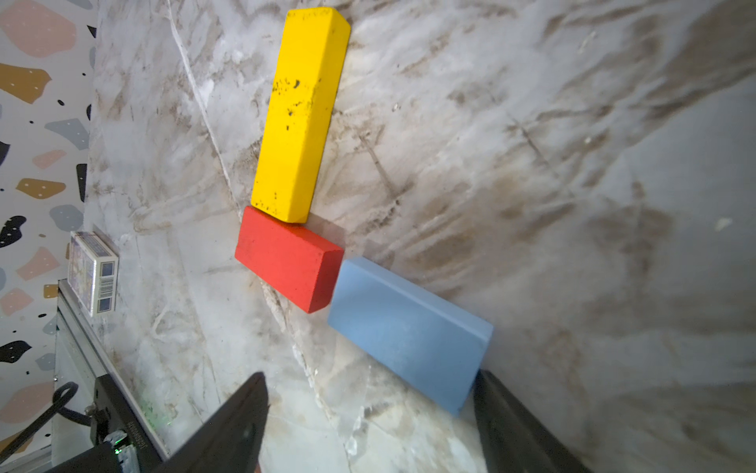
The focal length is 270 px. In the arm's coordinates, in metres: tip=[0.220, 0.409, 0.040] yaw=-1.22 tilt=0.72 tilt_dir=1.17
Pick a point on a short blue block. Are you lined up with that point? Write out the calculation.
Short blue block: pixel (408, 332)
Spot straight below the gripper: (401, 362)
Error right in the picture: about 0.010 m
Error up in the picture: about 0.019 m
Picture right, in the arm's axes = (cos(yaw), sin(yaw)) = (cos(-1.22), sin(-1.22)) = (0.344, -0.939)
Picture up, in the arm's axes = (-sin(yaw), cos(yaw)) = (0.939, 0.344)
Move = error right * picture right + error up * picture up = 0.010 * (0.344, -0.939) + 0.019 * (0.939, 0.344) = (0.021, -0.003) m
Target = tip + move = (0.220, 0.409) + (0.021, -0.003) = (0.241, 0.406) m
Distance to move = sqrt(0.021^2 + (-0.003)^2) = 0.021 m
Lined up (within 0.02 m)? 0.021 >= 0.02, so no
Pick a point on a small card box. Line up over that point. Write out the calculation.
Small card box: pixel (93, 278)
Spot straight below the gripper: (401, 362)
Error right in the picture: about -0.327 m
Error up in the picture: about 0.010 m
Picture right, in the arm's axes = (cos(yaw), sin(yaw)) = (cos(-1.22), sin(-1.22)) = (0.344, -0.939)
Picture up, in the arm's axes = (-sin(yaw), cos(yaw)) = (0.939, 0.344)
Move = error right * picture right + error up * picture up = -0.327 * (0.344, -0.939) + 0.010 * (0.939, 0.344) = (-0.103, 0.310) m
Target = tip + move = (0.220, 0.409) + (-0.103, 0.310) = (0.117, 0.719) m
Distance to move = sqrt((-0.103)^2 + 0.310^2) = 0.327 m
Lined up already (within 0.02 m)? 0.327 >= 0.02, so no
